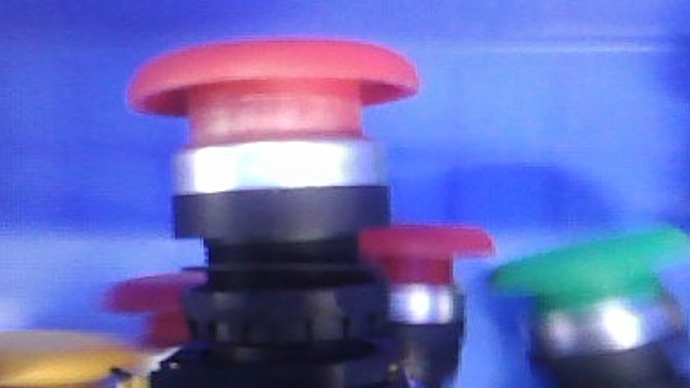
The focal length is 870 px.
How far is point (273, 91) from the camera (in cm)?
10.8
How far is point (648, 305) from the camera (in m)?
0.18
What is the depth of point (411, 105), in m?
0.21
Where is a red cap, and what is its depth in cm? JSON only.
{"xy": [271, 87], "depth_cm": 10.8}
